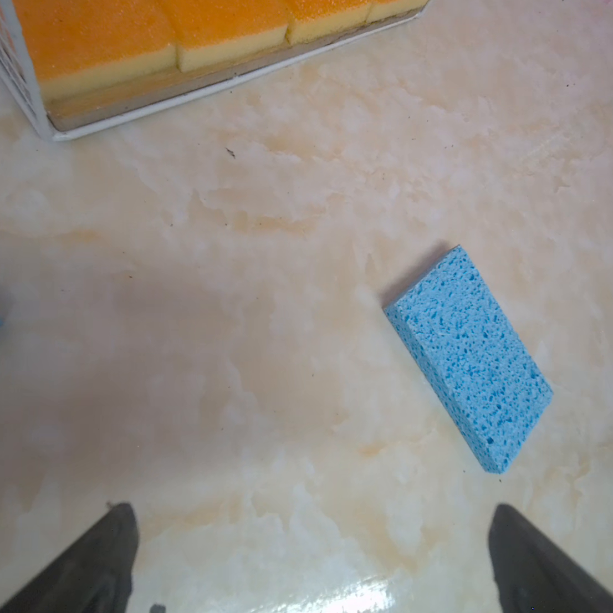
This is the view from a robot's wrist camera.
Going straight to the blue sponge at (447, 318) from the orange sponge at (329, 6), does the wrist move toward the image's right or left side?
Right
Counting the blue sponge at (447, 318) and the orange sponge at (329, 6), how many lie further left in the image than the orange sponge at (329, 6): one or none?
None
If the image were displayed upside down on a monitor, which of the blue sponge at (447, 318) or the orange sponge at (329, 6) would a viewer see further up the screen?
The blue sponge
